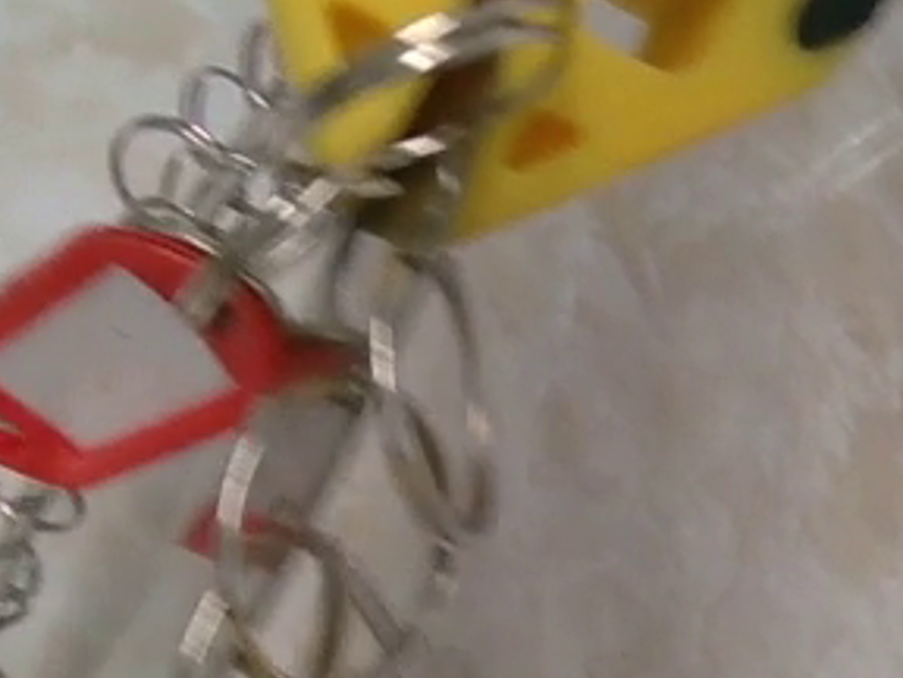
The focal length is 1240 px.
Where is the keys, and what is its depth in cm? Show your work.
Pixel: (92, 362)
Endpoints: (48, 255), (178, 455)
Span in the image = √((178 - 48)² + (455 - 255)²) = 239 px
Real span ≈ 2.2 cm
Depth = focal length · real span / span in the image = 1240 · 2.2 / 239 = 11.4 cm
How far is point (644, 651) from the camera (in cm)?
32.9
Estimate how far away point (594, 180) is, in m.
0.100
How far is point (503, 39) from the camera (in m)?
0.092
